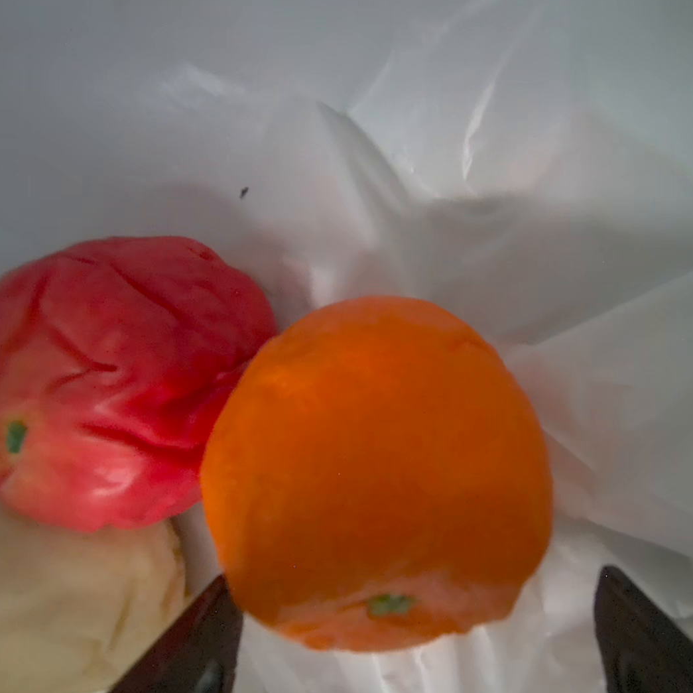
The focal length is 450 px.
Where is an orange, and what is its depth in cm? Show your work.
Pixel: (378, 472)
Edge pixels: (210, 529), (539, 423)
Apparent span = sqrt((539 - 210)**2 + (529 - 423)**2) = 346 px
True span ~ 6.4 cm
Distance = focal length * true span / apparent span = 450 * 6.4 / 346 = 8.3 cm
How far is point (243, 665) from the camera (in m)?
0.159
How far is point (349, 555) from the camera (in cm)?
7.4
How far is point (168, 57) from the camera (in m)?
0.158
